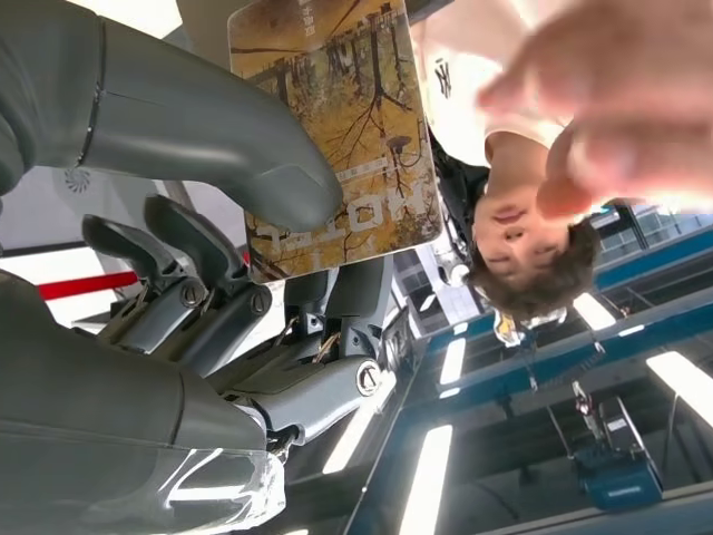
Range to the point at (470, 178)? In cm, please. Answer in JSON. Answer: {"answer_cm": 205.7}
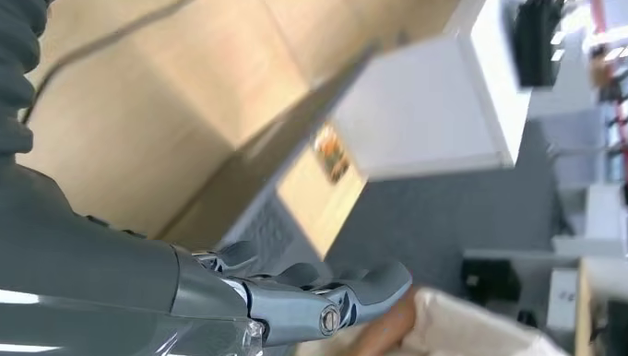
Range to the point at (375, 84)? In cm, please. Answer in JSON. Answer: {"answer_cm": 58.1}
